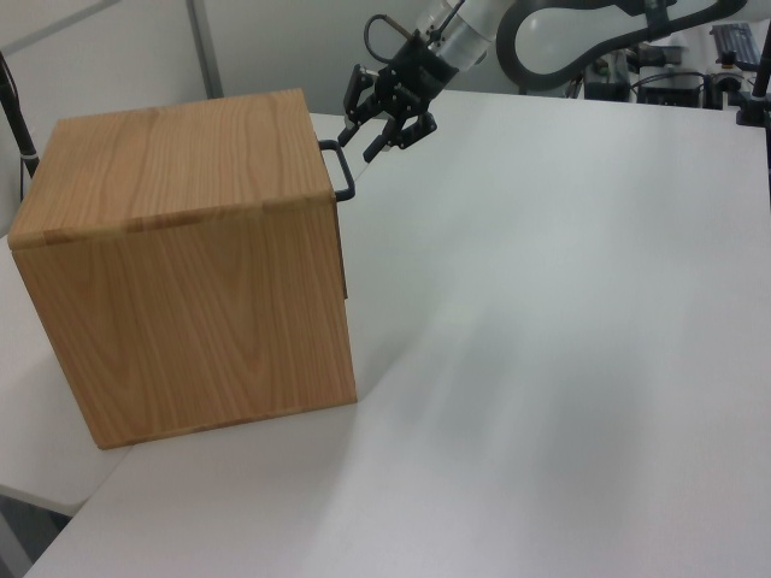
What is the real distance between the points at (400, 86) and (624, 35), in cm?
28.8
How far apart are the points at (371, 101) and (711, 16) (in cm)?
41.6
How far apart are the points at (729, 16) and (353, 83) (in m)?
0.435
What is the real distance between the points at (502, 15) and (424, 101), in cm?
15.1
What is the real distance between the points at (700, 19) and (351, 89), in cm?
41.2
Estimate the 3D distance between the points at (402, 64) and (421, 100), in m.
0.062
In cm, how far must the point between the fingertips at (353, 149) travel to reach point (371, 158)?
2.7
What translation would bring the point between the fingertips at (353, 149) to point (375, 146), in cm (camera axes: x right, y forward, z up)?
3.0, -0.3, 0.4
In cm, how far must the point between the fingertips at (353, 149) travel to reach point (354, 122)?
5.3
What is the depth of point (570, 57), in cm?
77.4
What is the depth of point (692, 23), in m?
0.757
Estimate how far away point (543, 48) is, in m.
0.770
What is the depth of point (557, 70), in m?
0.782
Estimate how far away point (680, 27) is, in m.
0.758
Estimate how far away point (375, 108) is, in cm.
94.9
